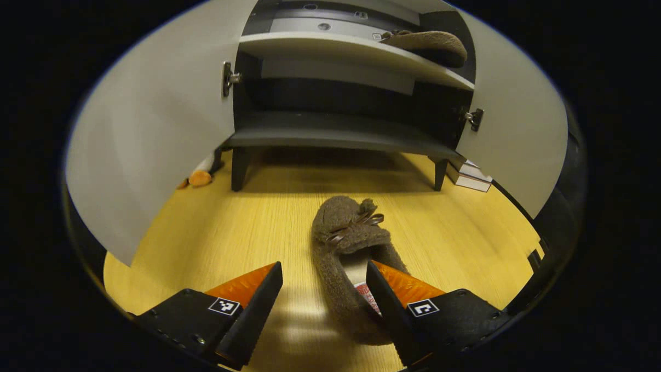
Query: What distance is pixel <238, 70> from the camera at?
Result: 19.4 cm.
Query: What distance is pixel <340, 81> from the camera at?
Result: 39.1 cm.
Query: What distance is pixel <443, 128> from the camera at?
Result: 34.5 cm.
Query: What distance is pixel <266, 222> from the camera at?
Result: 25.4 cm.
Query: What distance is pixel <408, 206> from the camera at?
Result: 31.6 cm.
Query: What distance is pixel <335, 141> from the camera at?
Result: 27.7 cm.
